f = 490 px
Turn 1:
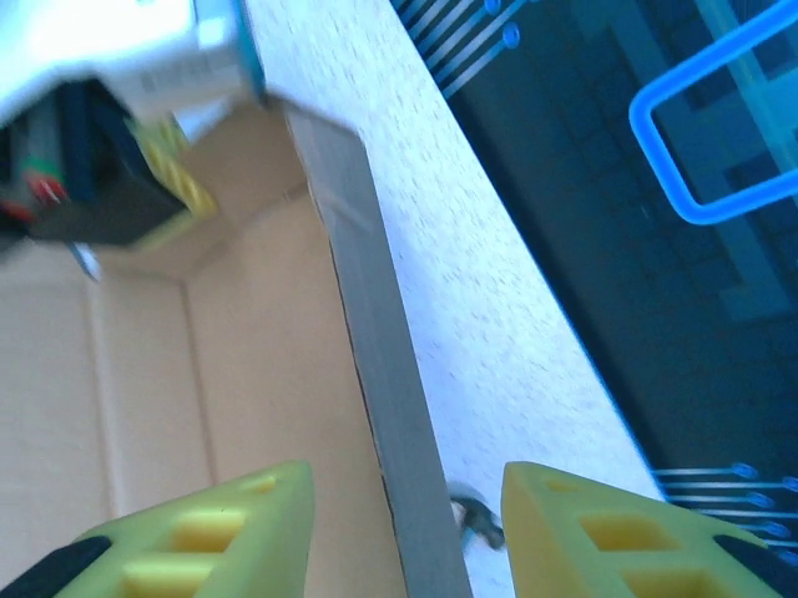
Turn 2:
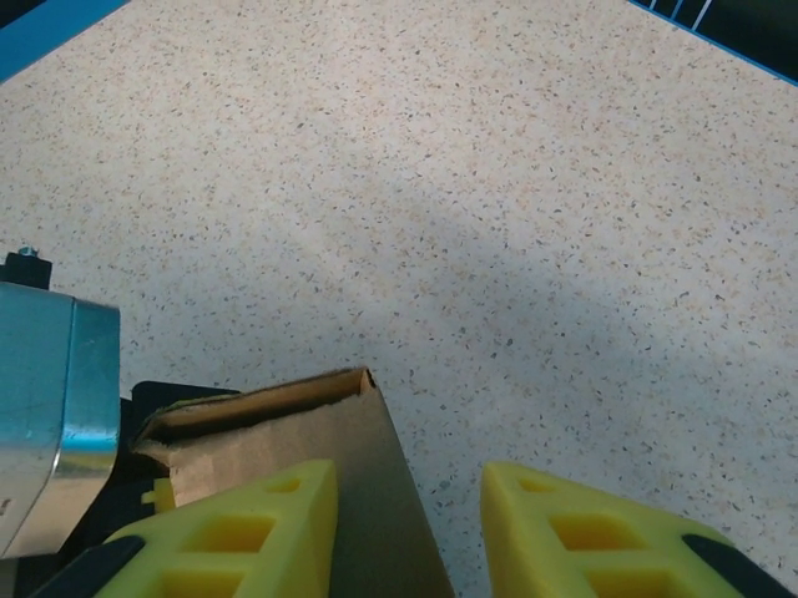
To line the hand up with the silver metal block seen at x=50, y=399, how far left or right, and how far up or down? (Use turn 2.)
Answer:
6.7 centimetres to the left, 1.7 centimetres up
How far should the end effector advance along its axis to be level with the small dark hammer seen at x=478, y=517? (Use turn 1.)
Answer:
19.4 centimetres
